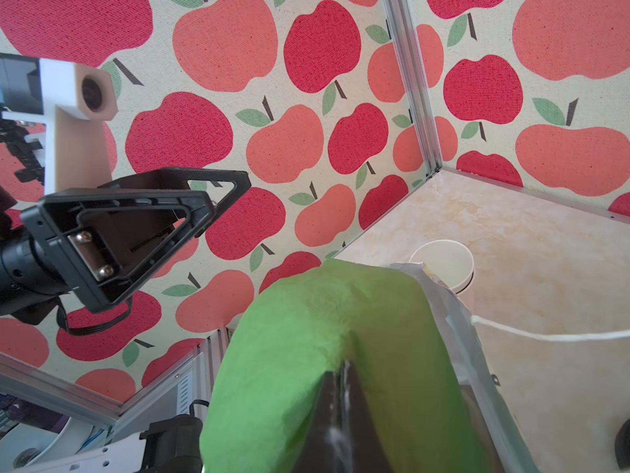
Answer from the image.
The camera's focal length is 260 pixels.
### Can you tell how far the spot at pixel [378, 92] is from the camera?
About 636 millimeters

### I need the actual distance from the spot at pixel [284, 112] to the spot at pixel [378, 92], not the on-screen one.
About 248 millimeters

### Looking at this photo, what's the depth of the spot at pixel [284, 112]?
About 571 millimeters

